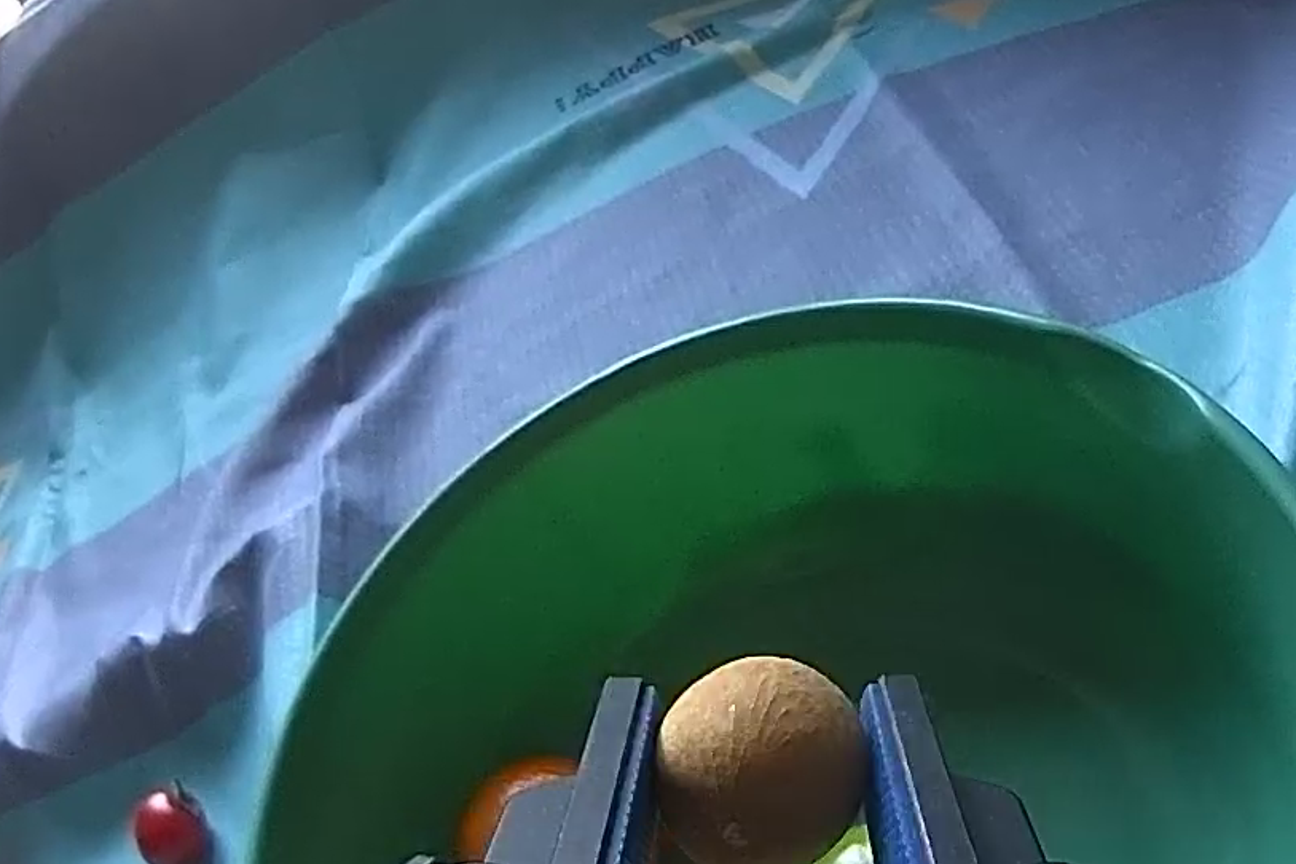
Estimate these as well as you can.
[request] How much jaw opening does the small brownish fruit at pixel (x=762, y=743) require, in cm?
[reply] 2.5cm.
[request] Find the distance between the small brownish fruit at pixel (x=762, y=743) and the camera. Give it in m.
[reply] 0.104m.
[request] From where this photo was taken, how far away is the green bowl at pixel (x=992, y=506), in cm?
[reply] 21.4cm.
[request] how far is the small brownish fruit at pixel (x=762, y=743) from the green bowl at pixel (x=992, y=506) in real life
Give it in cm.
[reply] 12.2cm.
